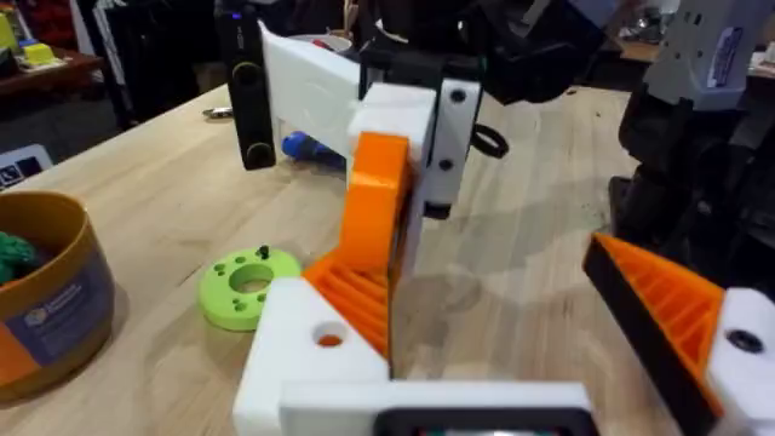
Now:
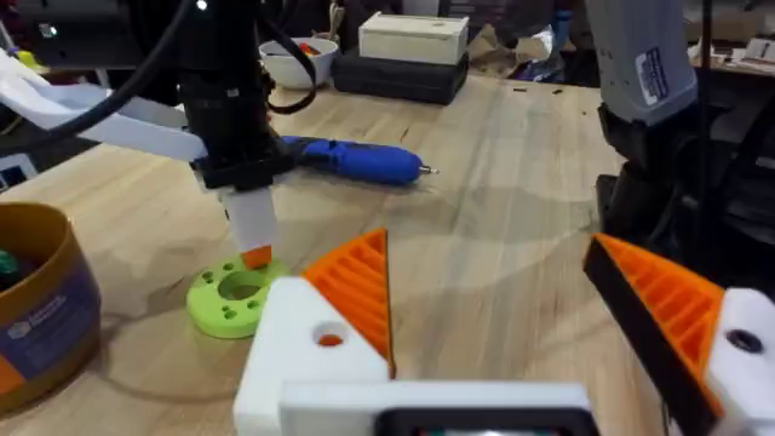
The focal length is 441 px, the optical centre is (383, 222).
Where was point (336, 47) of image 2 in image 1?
[349, 44]
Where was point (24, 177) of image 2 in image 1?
[41, 168]
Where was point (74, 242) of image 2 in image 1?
[90, 232]
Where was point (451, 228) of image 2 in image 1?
[461, 228]
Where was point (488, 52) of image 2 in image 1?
hidden
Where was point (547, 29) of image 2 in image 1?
hidden
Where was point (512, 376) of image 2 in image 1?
[520, 376]
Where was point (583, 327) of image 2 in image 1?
[592, 329]
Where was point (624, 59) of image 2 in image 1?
moved
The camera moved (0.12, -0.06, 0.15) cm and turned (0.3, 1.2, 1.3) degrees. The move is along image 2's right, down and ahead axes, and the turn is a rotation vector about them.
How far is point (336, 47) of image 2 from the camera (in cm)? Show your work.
Same point in image 1: (349, 44)
Lens distortion: small
Without the rotation = (349, 44) rotated by (-0.3, -1.2, -1.3) degrees = (336, 47)
Shift in x = 336 - 336 = 0 px, too small to triangulate
Depth by eye ~ 86.7 cm
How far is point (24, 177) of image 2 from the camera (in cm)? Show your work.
Same point in image 1: (41, 168)
Lens distortion: small
Without the rotation = (41, 168) rotated by (-0.3, -1.2, -1.3) degrees = (25, 177)
Shift in x = 25 - 24 = 1 px, too small to triangulate
Depth by eye ~ 132.9 cm
